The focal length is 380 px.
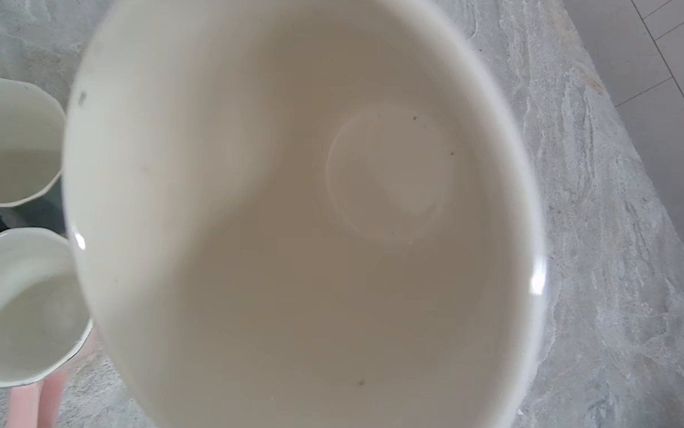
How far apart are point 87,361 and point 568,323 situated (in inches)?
21.19

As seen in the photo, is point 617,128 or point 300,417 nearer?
point 300,417

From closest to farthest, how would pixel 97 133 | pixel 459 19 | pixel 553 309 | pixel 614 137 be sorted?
pixel 97 133
pixel 553 309
pixel 459 19
pixel 614 137

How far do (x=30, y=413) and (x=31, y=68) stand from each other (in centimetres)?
30.4

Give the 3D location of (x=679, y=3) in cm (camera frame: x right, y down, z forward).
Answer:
(48.5, -29.0, 66.6)

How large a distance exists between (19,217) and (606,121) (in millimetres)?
773

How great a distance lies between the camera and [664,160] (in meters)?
0.72

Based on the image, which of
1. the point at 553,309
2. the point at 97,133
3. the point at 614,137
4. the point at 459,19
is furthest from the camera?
the point at 614,137

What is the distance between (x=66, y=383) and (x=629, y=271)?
27.12 inches

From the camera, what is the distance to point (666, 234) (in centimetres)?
65.1

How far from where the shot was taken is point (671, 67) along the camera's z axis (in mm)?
689

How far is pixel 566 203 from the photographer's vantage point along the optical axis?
58.0 cm

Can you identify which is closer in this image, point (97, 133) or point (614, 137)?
point (97, 133)

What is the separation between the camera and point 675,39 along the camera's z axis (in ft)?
2.23

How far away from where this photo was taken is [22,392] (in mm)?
186

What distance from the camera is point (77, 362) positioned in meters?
0.28

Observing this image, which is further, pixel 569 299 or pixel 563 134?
pixel 563 134

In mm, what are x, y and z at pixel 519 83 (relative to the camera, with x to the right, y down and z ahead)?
(251, -178, 614)

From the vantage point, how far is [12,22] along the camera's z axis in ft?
1.07

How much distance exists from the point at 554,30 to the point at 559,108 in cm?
14.1

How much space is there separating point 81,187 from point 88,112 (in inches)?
0.55

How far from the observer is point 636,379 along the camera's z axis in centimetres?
54.0

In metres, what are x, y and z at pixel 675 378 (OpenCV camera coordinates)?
(0.420, 0.199, 0.571)
